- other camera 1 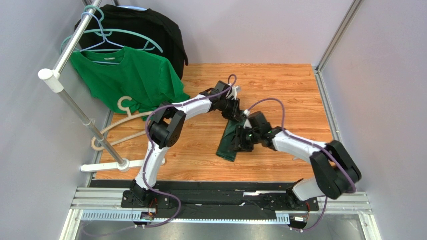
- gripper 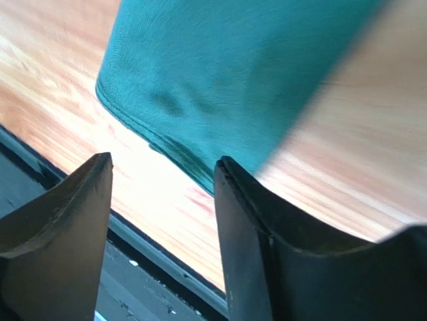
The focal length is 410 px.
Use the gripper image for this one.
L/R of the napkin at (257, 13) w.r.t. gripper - Right.
